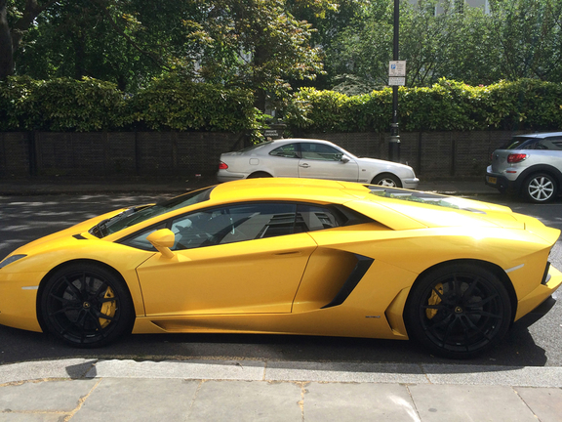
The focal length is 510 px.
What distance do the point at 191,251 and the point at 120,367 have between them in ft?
3.11

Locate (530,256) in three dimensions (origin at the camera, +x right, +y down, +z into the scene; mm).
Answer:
(1776, 323, 3691)

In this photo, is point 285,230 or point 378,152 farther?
point 378,152

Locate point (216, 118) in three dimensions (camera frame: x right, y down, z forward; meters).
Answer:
(-2.01, -2.86, 15.83)

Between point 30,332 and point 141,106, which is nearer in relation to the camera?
point 30,332

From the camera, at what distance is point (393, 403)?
287 centimetres

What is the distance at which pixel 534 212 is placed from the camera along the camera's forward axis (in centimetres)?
992

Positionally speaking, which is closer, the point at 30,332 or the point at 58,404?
the point at 58,404

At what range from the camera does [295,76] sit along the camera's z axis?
1731 centimetres

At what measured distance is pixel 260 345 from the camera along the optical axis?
3970 millimetres

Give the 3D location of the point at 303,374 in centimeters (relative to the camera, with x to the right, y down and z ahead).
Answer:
(15, 105, 331)

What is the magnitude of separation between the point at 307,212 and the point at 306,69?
13.5m

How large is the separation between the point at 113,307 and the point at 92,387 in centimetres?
86

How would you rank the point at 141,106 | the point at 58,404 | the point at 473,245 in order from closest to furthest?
the point at 58,404, the point at 473,245, the point at 141,106

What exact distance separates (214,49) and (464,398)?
16.8 m

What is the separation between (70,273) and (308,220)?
1.85m

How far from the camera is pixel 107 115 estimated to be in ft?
52.3

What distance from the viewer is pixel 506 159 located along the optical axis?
11530 millimetres

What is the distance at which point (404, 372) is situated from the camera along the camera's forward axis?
3.39m

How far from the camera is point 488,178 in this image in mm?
12310

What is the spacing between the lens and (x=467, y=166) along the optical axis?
15.9 metres

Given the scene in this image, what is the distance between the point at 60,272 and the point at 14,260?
1.55ft

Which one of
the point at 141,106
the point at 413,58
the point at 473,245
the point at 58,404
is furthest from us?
the point at 413,58
